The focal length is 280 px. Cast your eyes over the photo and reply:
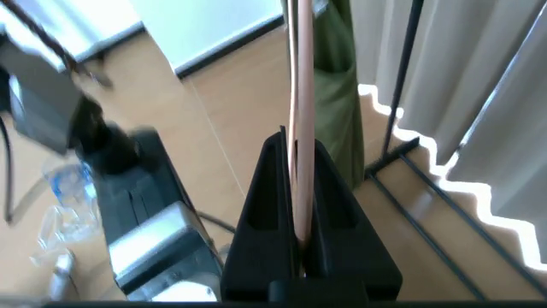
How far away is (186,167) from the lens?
145.9cm

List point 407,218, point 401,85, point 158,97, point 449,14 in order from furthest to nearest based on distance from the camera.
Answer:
point 158,97
point 407,218
point 401,85
point 449,14

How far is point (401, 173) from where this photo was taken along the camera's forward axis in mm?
1115

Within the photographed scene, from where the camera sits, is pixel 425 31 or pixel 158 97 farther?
pixel 158 97

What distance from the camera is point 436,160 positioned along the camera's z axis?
3.484 feet

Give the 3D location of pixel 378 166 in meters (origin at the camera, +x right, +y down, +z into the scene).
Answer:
(0.441, 0.046, 1.152)

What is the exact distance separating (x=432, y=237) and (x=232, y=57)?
1.48 m

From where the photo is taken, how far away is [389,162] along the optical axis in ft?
3.81

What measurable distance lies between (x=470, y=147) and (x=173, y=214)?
93.0 centimetres

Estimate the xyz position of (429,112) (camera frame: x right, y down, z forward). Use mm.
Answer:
(524, -143, 918)

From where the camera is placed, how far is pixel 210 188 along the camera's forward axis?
1356 millimetres

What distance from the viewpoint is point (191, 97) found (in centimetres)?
171.0

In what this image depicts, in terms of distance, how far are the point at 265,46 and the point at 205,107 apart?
1.789ft

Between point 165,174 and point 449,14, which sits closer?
point 165,174

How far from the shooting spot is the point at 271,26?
183.4cm

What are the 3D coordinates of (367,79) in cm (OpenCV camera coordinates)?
(41.5, -33.1, 119.9)

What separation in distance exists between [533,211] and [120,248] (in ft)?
3.47

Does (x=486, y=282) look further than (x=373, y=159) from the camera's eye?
No

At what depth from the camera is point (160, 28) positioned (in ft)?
5.10

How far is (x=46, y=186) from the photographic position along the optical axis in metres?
1.64

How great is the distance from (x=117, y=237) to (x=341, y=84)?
464 mm

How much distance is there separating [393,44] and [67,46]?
237.9cm

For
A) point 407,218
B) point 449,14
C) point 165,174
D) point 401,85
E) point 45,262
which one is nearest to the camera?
point 165,174
